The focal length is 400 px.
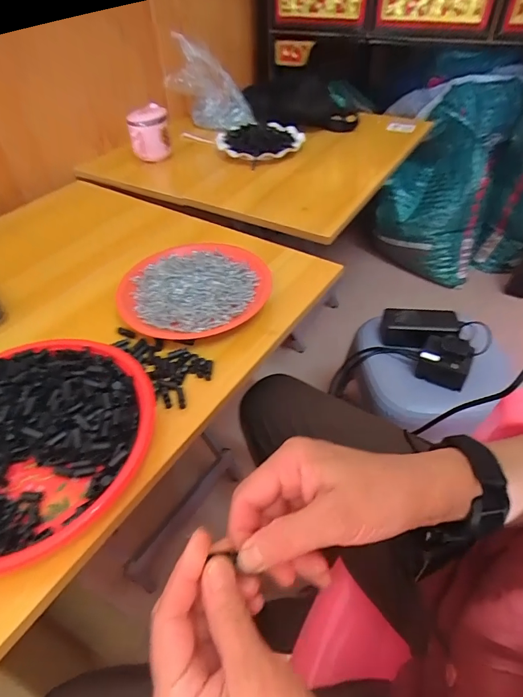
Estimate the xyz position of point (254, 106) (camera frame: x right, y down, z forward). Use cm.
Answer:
(-1.7, -63.3, 104.8)

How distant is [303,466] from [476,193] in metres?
1.280

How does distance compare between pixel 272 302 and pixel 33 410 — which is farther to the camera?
pixel 272 302

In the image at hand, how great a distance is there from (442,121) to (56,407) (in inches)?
50.14

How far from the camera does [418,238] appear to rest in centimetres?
128.4

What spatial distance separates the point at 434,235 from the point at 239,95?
2.342 feet

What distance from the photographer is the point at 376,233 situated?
1322 millimetres

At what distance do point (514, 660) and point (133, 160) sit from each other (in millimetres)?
936

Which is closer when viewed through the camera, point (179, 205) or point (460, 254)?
point (179, 205)

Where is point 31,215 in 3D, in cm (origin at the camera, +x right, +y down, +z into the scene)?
(-39.3, -22.7, 68.4)

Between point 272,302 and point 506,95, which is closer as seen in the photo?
point 272,302

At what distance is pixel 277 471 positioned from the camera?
0.244m

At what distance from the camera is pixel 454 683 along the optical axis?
0.255 meters

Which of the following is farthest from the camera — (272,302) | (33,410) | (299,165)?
(299,165)

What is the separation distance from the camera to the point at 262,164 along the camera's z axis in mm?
830

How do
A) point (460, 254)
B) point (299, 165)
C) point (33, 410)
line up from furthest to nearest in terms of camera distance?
point (460, 254)
point (299, 165)
point (33, 410)

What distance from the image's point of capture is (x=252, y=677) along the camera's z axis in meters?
0.191

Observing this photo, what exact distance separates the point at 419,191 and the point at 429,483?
4.187 feet

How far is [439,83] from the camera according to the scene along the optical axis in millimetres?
1134

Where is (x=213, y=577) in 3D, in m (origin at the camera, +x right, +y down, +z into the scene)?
(-0.025, 0.122, 0.213)

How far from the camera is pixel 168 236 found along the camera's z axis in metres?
0.716

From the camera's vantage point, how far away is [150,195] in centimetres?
78.7

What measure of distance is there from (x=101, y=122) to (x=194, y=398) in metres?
0.796
